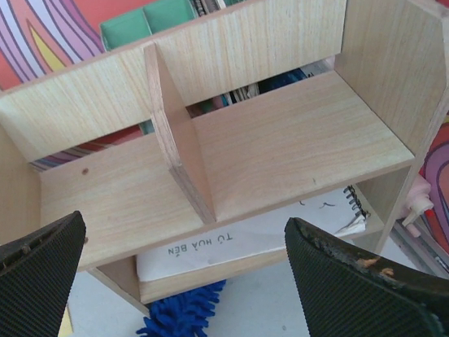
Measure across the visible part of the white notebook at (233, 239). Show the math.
True size: about 28.2 cm
Endpoints: (137, 264), (360, 208)
Apparent size = sqrt((360 - 137)^2 + (264 - 208)^2) = 230 px
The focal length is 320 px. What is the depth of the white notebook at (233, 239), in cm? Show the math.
Distance = focal length * true size / apparent size = 320 * 28.2 / 230 = 39.2 cm
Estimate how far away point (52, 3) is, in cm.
53.8
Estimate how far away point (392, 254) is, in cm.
48.7
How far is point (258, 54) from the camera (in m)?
0.326
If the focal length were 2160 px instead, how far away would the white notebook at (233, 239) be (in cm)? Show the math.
Distance = focal length * true size / apparent size = 2160 * 28.2 / 230 = 264.8 cm
